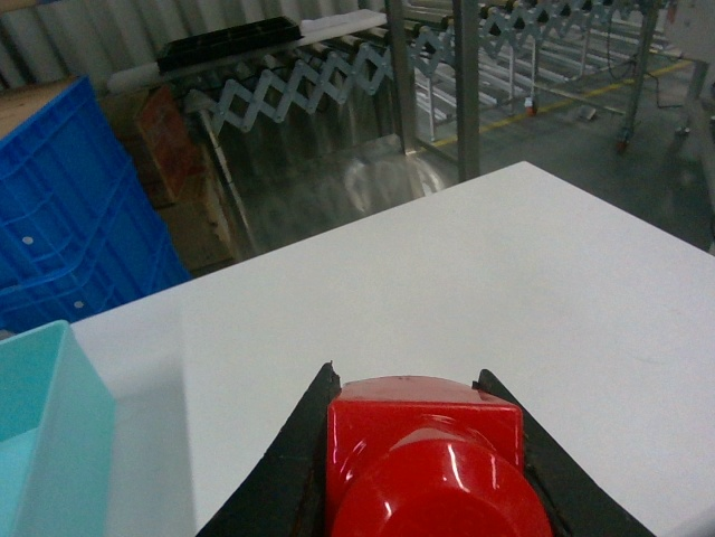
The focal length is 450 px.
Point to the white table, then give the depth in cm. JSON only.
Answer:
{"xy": [447, 281], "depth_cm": 53.3}

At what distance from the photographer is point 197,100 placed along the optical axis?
4.453 ft

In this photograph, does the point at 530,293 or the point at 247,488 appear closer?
the point at 247,488

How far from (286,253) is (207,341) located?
0.17 m

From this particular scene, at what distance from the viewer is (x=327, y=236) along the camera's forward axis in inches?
25.46

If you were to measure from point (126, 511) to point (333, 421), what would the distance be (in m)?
0.39

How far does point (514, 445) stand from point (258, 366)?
16.66 inches

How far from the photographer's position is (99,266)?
65.8 centimetres

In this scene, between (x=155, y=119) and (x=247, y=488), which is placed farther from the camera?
(x=155, y=119)

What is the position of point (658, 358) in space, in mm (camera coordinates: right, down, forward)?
(268, 68, 403)

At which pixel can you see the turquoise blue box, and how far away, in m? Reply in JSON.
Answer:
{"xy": [45, 425], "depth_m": 0.309}

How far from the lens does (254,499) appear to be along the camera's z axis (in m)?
0.06

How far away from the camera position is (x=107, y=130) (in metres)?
0.83

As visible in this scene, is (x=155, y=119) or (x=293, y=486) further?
(x=155, y=119)

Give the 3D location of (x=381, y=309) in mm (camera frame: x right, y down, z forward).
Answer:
(22, 31, 514)

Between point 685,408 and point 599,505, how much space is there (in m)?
0.38

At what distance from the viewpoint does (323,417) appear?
7.6cm

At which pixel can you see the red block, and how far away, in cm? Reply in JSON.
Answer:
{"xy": [425, 449], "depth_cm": 6.1}

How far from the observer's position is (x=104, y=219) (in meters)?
0.71

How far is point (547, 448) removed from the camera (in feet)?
0.24
